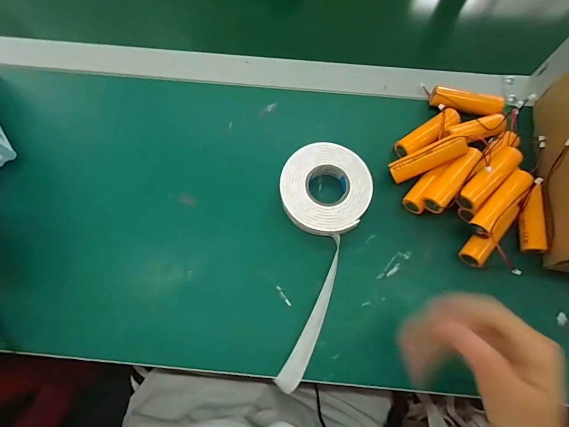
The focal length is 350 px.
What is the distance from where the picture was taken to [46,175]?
0.382 metres

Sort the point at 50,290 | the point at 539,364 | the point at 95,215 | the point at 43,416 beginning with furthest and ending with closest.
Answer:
the point at 43,416
the point at 95,215
the point at 50,290
the point at 539,364

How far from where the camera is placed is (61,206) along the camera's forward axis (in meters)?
0.386

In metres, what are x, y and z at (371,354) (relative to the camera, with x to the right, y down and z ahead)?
(0.079, 0.128, 0.320)

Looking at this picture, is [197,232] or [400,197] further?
[197,232]

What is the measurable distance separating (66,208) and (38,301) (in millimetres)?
100

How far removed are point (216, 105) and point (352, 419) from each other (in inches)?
18.06

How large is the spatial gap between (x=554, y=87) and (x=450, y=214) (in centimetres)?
16.5

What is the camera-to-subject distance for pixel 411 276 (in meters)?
0.340

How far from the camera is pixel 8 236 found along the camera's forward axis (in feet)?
1.153

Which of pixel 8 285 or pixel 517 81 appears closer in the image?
pixel 8 285

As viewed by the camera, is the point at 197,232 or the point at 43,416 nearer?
the point at 197,232

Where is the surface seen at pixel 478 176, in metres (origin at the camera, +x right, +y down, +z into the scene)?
(0.183, -0.035, 0.332)

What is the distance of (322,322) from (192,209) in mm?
214

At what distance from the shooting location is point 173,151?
434 millimetres

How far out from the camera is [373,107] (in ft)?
1.306

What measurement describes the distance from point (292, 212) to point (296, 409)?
0.244m

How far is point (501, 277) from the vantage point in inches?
13.17

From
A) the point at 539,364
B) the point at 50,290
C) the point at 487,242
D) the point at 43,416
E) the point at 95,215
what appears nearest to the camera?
the point at 539,364

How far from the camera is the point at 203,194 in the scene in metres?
0.442

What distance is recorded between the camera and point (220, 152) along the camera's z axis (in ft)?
1.449

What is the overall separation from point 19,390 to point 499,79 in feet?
3.535

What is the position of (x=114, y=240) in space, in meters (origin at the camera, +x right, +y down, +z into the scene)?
(-0.195, 0.031, 0.406)
